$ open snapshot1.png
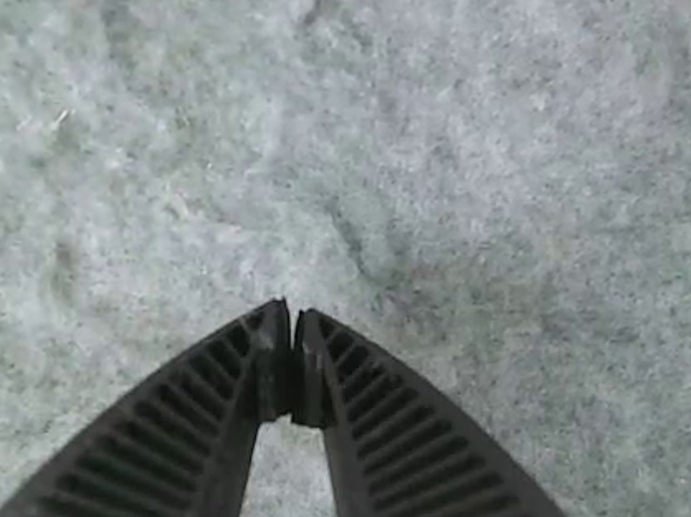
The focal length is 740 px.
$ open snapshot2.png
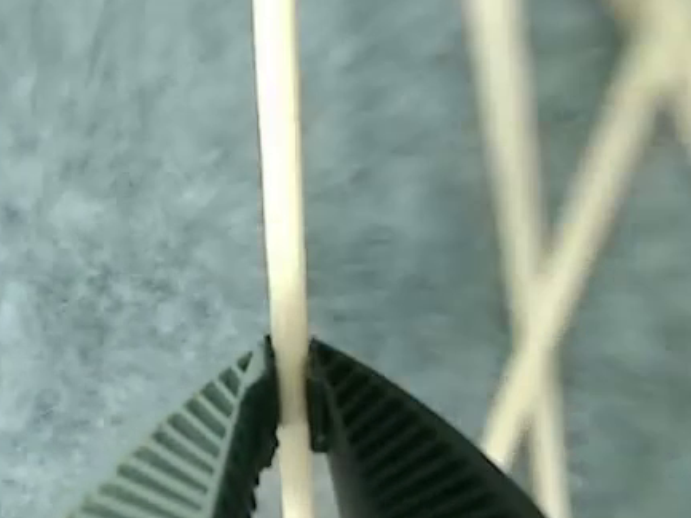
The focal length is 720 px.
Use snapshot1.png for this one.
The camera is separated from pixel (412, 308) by 164 mm.
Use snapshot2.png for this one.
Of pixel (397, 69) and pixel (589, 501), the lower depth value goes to pixel (397, 69).
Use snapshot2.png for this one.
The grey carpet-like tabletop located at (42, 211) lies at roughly 147 mm from the camera.
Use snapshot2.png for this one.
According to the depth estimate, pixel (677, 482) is 173 mm from the camera.
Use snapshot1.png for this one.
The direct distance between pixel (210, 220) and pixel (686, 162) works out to 106 mm.
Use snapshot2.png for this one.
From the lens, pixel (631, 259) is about 161 mm away.
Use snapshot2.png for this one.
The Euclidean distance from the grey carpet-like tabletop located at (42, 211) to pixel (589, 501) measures 140 mm.
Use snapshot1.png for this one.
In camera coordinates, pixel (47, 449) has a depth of 159 mm.
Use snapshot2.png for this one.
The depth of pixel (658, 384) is 168 mm.
